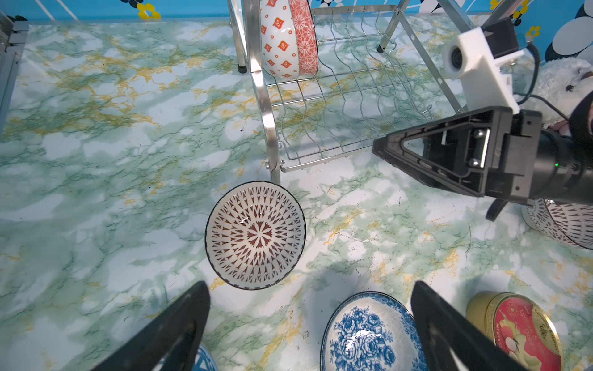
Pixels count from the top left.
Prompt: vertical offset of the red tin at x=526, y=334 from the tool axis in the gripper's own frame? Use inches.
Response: Move 8.0 in down.

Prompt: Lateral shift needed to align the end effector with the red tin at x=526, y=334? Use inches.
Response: Close to 11.0 in to the right.

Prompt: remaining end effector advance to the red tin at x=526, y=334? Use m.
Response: About 0.087 m, forward only.

